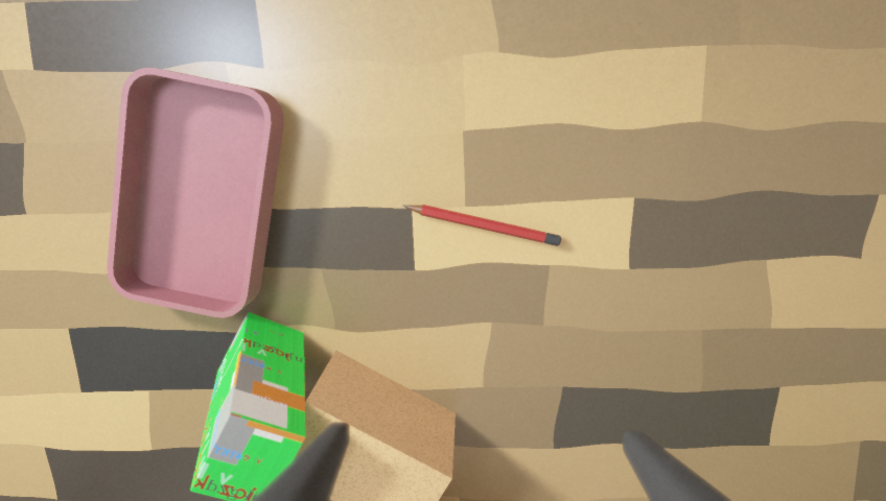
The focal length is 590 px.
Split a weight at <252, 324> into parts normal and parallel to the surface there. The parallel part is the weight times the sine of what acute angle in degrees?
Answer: 90
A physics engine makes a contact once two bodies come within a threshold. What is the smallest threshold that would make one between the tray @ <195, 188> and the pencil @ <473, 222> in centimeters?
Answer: 8.5
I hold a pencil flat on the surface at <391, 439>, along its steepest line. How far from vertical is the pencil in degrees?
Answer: 1
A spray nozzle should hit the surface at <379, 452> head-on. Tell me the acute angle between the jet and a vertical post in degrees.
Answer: 0
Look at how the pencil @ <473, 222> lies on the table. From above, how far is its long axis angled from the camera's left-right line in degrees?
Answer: 13
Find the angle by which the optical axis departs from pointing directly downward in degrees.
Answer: 12
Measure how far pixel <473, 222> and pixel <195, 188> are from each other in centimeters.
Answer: 18.3
